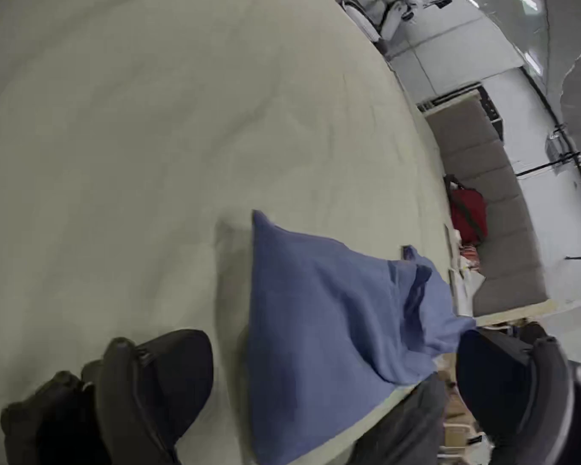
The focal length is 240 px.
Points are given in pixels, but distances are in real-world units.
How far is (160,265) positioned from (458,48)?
3495 millimetres

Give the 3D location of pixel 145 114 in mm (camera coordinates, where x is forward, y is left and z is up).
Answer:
(118, 89, 66)

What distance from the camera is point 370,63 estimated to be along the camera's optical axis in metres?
0.568

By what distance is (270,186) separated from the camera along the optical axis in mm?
179

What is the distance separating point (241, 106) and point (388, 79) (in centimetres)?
77.4

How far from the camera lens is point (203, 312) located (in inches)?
4.76

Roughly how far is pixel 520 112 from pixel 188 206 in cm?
786.4

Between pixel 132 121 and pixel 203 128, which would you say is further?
pixel 203 128

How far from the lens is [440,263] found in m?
0.520

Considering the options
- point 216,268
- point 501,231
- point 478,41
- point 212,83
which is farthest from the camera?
point 478,41

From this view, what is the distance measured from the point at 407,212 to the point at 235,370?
1.272 feet

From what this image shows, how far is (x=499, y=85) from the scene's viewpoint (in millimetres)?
4286

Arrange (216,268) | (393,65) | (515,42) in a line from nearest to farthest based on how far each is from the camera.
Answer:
1. (216,268)
2. (393,65)
3. (515,42)

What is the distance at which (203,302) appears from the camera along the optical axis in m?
0.123

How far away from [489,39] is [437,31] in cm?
76.8

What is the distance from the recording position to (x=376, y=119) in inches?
16.64

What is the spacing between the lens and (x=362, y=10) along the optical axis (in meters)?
1.678

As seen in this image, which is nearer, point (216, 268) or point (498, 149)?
point (216, 268)

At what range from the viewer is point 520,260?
670mm

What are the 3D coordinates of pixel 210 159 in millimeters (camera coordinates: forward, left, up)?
(146, 52, 45)

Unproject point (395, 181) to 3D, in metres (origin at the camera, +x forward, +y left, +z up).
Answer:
(0.394, -0.185, 0.090)

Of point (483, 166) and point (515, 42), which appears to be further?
point (515, 42)

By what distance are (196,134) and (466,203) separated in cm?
100.9
